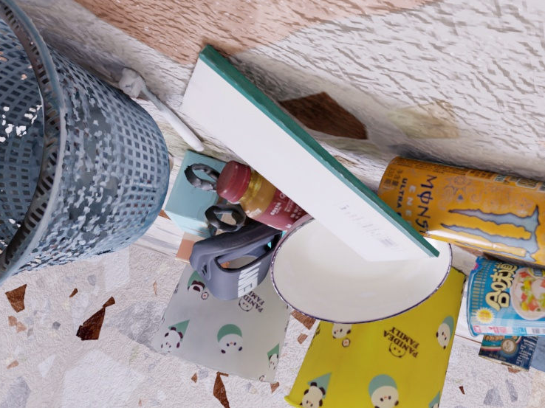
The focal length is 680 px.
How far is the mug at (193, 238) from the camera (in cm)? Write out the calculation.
Opposite edges: (179, 260), (230, 260)
Actual span: about 7.9 cm
Apparent span = 230 - 179 = 51 px
Distance from the camera = focal length * actual span / apparent span = 680 * 7.9 / 51 = 105.3 cm
